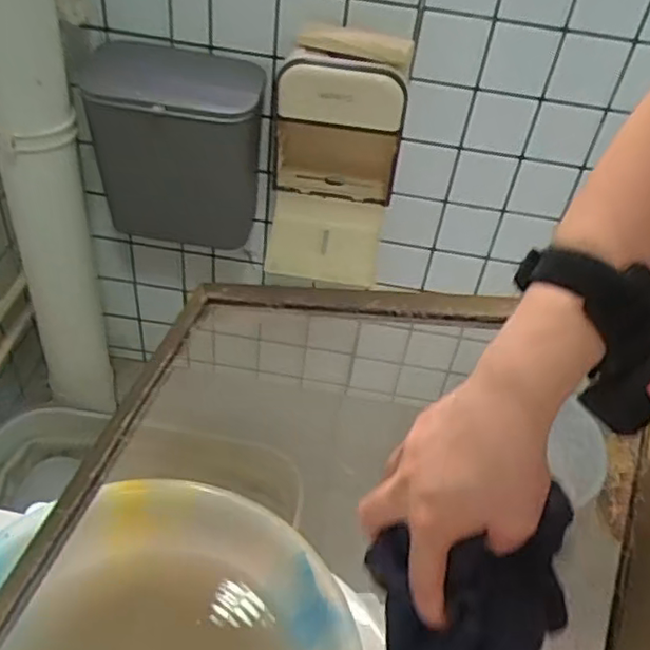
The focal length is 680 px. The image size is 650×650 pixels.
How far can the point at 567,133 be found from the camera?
3.342 ft

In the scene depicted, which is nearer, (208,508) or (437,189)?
(208,508)

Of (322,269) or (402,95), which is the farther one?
(322,269)

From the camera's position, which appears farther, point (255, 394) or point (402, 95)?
point (255, 394)

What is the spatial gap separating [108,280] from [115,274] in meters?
0.024

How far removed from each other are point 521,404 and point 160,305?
3.571 ft

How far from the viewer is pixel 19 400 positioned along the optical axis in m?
1.295

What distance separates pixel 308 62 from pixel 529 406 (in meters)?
0.666

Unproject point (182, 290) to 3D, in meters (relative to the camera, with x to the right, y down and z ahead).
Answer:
(-0.275, -0.066, 1.298)

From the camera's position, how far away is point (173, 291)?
1.299 m

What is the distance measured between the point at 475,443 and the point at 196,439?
87.9 centimetres

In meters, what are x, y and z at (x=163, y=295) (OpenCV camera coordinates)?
(-0.314, -0.056, 1.308)

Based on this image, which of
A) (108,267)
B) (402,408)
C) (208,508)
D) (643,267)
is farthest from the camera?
(402,408)

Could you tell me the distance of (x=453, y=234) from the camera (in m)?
1.139

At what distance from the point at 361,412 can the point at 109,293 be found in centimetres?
57.0

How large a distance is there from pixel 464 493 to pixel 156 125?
0.724 metres

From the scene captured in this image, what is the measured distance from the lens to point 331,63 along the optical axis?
85.6cm

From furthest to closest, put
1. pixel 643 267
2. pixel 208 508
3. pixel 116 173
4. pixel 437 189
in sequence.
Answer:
pixel 437 189
pixel 116 173
pixel 208 508
pixel 643 267

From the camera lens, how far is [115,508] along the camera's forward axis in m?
0.640

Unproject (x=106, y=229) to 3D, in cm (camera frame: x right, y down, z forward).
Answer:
(-38.5, -16.8, 118.9)

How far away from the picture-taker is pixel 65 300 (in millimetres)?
1249

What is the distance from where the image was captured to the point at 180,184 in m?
1.018

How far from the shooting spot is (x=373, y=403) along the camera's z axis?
143.1 cm
